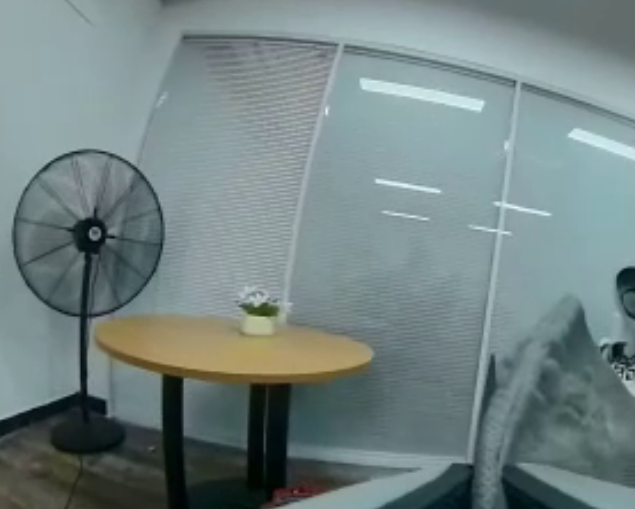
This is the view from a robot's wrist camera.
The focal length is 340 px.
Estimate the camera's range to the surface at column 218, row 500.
It's roughly 140cm from the lens.
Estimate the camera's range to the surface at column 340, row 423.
It's roughly 183cm from the lens.
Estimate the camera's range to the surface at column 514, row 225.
It's roughly 172cm from the lens.
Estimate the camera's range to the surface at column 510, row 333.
It's roughly 166cm from the lens.
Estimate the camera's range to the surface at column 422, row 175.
It's roughly 186cm from the lens.
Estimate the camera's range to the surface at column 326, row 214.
It's roughly 195cm from the lens.
